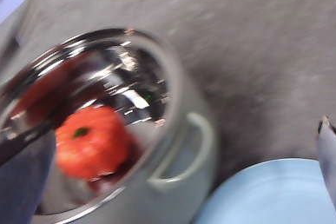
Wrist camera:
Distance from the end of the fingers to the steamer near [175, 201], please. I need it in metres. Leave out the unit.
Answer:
0.247
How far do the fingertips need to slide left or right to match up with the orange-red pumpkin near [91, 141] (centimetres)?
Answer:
left by 9.6
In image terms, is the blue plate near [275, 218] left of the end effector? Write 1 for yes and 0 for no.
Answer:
0
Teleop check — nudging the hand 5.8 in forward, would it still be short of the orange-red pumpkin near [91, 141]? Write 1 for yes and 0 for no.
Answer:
1
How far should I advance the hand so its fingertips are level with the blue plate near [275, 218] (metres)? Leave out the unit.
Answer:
0.188
